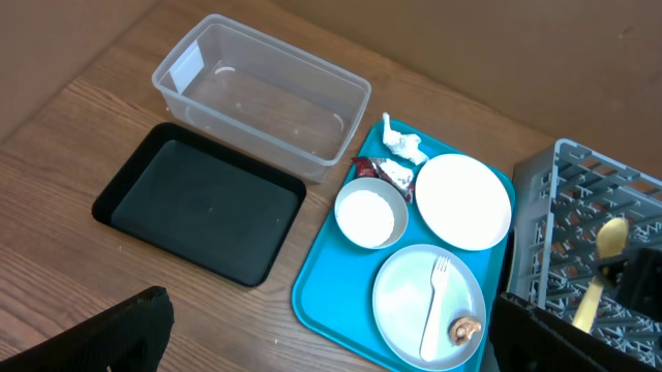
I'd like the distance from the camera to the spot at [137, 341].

0.079 m.

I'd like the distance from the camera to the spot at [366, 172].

0.568 m.

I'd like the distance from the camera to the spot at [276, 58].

0.607 m.

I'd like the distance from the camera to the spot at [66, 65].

0.573 m.

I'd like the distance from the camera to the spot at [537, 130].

0.738 m.

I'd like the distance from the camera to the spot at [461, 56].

0.676 m.

